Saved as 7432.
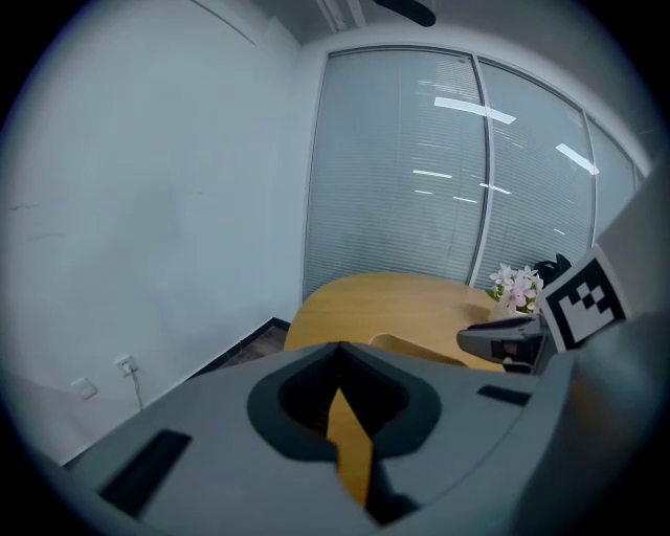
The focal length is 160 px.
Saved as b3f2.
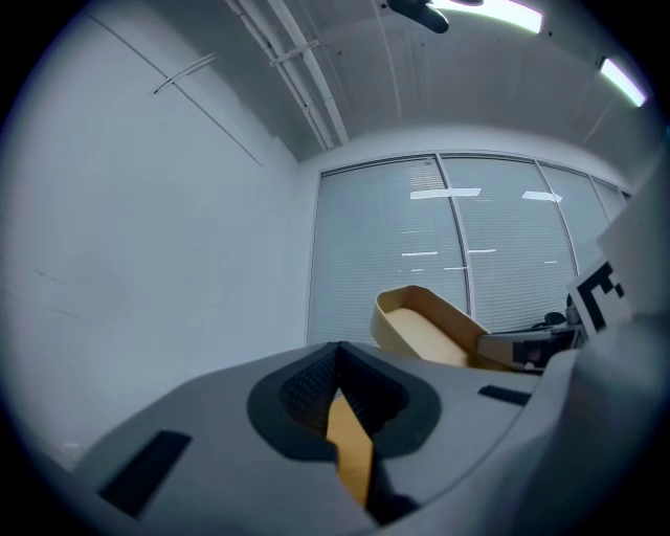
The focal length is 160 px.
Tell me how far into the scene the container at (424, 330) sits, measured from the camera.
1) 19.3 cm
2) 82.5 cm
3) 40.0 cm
1) 19.3 cm

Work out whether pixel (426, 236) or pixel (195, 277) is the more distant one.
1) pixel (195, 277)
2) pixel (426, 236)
2) pixel (426, 236)

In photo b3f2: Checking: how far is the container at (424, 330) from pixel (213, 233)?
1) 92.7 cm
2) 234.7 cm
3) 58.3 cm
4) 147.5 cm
1) 92.7 cm

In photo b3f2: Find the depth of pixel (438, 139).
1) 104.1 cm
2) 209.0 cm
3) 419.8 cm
1) 104.1 cm

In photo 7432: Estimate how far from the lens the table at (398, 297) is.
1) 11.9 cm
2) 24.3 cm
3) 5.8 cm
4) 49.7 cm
4) 49.7 cm

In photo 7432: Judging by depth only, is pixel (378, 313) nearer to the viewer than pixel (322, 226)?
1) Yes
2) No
1) Yes

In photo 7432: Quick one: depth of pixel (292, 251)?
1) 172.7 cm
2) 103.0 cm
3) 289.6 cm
2) 103.0 cm

